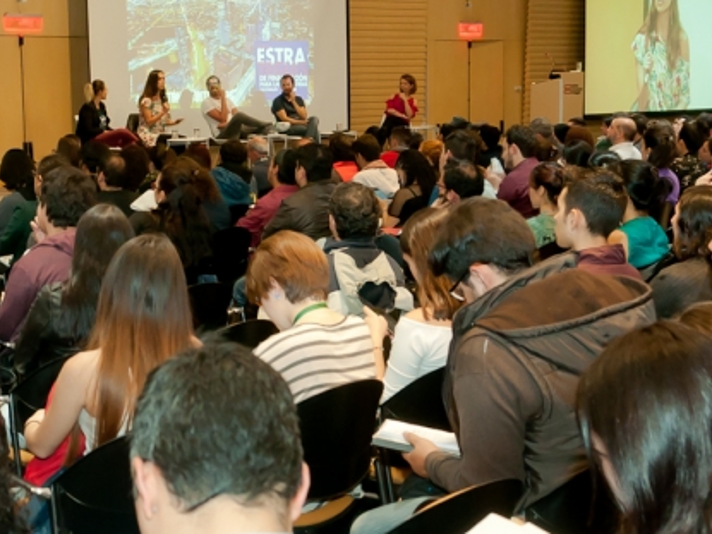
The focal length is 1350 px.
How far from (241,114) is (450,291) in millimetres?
10669

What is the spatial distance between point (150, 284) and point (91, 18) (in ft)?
37.4

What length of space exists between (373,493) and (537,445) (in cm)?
137

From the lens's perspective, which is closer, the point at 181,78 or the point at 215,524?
the point at 215,524

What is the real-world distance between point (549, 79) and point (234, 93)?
5.28 meters

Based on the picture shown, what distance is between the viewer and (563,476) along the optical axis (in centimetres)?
258

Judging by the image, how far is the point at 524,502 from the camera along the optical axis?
2586 millimetres

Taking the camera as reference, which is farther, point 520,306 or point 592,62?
point 592,62

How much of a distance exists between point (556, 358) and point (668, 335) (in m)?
0.84

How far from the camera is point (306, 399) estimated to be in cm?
292

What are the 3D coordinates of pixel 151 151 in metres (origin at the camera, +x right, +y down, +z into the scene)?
(-1.76, -0.99, 11.51)

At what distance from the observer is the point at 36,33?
1406 cm

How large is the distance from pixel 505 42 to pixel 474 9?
31.1 inches

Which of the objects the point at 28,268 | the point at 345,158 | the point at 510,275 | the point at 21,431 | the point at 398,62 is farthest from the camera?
the point at 398,62

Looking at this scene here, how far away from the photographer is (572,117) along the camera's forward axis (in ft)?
59.4

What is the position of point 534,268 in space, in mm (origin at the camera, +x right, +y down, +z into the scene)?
(376, 4, 2964)

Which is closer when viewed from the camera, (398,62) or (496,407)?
(496,407)

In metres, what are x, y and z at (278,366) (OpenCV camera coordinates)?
(-0.18, 0.24, 3.20)

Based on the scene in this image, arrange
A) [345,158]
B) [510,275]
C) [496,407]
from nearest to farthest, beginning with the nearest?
[496,407] < [510,275] < [345,158]

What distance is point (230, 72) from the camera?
49.7ft

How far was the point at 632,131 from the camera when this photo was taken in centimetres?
1092

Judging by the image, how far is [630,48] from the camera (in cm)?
1945

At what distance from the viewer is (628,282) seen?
305 cm
